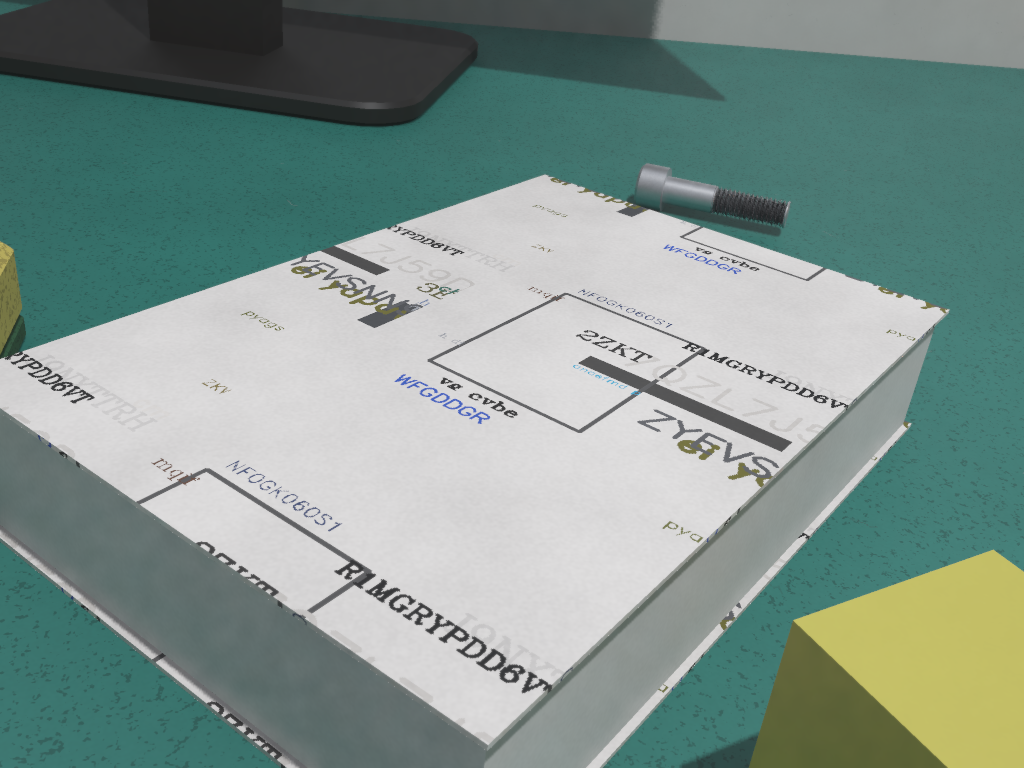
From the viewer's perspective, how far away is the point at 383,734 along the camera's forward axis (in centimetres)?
13.7

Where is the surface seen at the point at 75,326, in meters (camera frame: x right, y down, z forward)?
(-0.110, -0.014, 0.263)

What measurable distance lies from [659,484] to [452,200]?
0.22 m

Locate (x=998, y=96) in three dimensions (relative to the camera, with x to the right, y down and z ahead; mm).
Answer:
(281, -166, 605)

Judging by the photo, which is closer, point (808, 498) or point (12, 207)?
point (808, 498)

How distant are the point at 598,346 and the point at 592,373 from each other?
0.01m

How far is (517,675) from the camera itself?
0.427 feet

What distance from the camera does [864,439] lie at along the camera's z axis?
9.02 inches

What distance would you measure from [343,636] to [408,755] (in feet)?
0.06

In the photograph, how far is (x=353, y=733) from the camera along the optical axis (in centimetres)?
14.2

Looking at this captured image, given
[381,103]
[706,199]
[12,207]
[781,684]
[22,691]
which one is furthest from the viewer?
[381,103]

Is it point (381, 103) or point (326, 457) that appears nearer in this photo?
point (326, 457)

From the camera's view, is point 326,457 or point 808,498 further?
point 808,498

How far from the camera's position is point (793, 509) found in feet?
0.66

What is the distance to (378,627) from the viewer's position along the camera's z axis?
135 mm

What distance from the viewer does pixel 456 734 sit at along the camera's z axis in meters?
0.13

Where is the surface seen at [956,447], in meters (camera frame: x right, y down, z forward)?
(0.107, 0.015, 0.253)

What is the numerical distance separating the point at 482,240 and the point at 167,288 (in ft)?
0.31

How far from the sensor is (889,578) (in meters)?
0.21

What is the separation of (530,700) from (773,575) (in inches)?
3.51

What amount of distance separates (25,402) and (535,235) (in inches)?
5.05

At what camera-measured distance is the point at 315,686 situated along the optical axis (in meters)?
0.14

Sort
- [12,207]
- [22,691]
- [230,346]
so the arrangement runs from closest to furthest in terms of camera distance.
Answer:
[22,691] → [230,346] → [12,207]
